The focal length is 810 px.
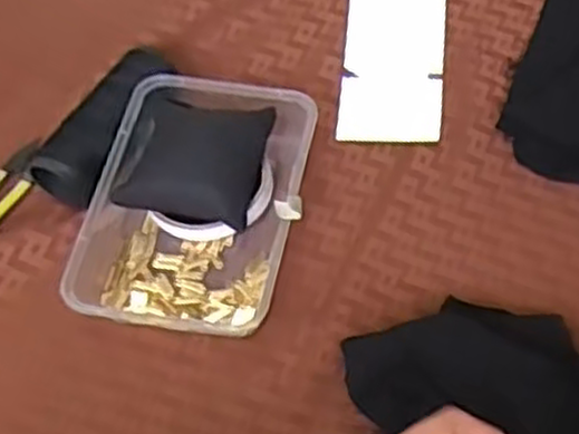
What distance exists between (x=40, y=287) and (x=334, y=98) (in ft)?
0.752

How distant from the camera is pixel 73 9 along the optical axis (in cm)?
83.8

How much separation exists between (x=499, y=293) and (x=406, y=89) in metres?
0.173

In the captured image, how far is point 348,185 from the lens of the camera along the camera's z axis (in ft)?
1.822

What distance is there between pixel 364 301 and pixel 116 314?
0.476 feet

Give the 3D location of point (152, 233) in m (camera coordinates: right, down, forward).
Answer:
(-0.084, 0.013, 0.558)

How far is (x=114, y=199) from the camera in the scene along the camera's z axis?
542mm

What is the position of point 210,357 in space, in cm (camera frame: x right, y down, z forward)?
(-4.5, 8.6, 50.3)

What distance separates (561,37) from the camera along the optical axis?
583 millimetres

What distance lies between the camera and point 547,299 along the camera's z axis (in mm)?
486

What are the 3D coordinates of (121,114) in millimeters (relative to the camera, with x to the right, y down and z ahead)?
(-102, -62, 563)

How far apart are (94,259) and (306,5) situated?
25.7 cm

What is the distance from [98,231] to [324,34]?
0.734 ft

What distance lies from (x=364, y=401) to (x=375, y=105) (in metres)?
0.231

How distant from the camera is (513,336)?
17.66 inches

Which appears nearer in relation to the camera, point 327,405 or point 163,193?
point 327,405

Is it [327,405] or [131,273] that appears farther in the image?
[131,273]

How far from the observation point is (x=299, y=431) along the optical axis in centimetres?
47.3

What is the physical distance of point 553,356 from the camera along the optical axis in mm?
433

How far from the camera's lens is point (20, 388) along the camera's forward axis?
51.2cm
